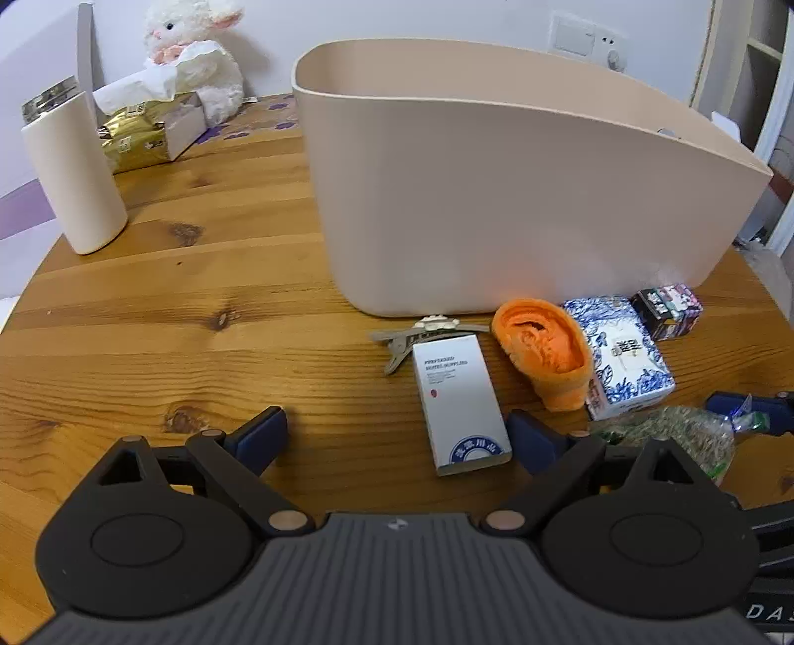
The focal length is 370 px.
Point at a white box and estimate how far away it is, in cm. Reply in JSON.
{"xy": [459, 397], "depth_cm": 15.2}
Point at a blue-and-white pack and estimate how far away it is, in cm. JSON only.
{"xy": [621, 357], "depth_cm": 15.5}
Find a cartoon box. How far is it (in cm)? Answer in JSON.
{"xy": [668, 310], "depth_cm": 17.5}
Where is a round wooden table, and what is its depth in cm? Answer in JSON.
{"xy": [199, 323], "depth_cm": 19.3}
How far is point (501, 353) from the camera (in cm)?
18.1
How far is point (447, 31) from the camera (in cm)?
45.4
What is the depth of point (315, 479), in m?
0.14
